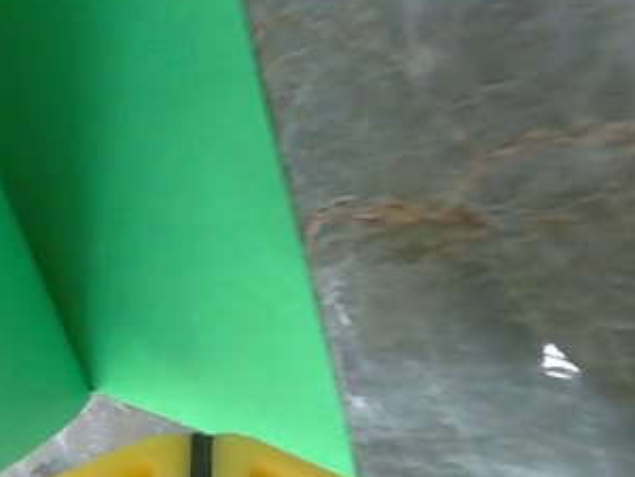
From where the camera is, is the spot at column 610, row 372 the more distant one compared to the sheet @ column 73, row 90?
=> Nope.
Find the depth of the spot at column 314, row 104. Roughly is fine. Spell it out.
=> Eleven centimetres.
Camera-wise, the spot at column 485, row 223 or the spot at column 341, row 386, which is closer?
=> The spot at column 485, row 223.
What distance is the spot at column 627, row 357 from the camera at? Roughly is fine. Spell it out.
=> Nine centimetres.
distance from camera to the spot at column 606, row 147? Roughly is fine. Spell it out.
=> Eight centimetres.
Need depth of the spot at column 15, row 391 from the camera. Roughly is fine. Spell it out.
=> Sixteen centimetres.
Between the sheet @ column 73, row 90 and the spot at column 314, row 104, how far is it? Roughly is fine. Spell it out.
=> Six centimetres.
